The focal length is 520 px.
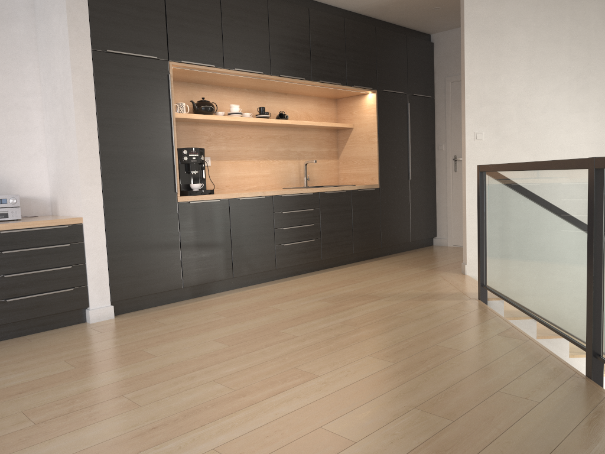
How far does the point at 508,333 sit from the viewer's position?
3099mm

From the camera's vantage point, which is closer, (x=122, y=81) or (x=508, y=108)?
(x=122, y=81)

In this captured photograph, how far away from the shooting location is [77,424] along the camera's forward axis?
2139 mm

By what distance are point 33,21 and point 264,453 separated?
3.63 m

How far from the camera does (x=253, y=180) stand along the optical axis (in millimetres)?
5439

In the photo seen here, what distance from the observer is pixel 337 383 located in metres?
2.44

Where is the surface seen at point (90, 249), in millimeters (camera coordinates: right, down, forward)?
(-1489, 155, 3674)

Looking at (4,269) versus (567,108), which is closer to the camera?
(4,269)

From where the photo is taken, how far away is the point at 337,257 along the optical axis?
18.3 ft

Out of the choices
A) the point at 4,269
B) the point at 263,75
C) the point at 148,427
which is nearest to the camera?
the point at 148,427

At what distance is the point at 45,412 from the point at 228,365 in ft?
2.87

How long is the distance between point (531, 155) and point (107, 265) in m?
3.73

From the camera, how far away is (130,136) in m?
3.85

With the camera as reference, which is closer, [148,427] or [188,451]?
[188,451]

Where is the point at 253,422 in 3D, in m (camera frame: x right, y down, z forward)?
(-0.20, 0.78, 2.09)

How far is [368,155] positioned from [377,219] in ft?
2.43

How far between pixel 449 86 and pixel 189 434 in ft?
18.6

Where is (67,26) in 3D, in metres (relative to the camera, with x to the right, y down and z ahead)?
(-1.57, -1.34, 3.51)

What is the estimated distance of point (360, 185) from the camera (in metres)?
5.73

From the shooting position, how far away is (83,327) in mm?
3585

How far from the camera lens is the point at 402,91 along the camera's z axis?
20.4 ft

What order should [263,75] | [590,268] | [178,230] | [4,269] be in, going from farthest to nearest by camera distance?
[263,75]
[178,230]
[4,269]
[590,268]

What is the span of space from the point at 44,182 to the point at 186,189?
42.3 inches
